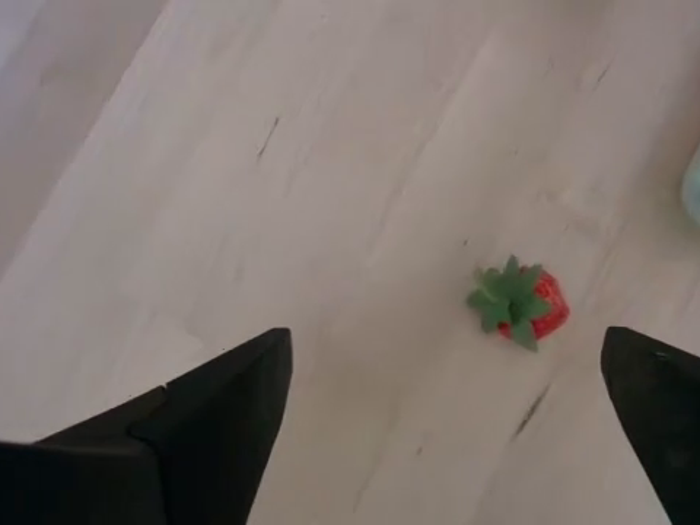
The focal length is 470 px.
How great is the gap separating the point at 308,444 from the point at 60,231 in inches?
5.80

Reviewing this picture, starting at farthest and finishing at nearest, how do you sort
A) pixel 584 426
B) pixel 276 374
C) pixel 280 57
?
pixel 280 57 > pixel 584 426 > pixel 276 374

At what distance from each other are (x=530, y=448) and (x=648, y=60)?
195 millimetres

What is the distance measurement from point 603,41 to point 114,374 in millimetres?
277

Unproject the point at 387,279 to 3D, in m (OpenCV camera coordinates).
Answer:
(0.017, 0.008, 0.215)

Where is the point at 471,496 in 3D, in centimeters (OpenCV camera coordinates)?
(5.5, 10.5, 20.5)

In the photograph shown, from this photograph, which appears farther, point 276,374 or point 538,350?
point 538,350

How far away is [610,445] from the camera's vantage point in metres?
0.20

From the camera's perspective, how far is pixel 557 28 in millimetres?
222

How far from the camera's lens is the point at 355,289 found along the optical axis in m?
0.22

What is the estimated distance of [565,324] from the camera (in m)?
0.21

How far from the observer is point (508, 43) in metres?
0.22

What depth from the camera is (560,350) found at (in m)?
0.21

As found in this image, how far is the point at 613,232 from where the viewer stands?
0.21m

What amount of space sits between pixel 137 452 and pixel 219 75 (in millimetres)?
205

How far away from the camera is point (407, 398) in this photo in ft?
0.69

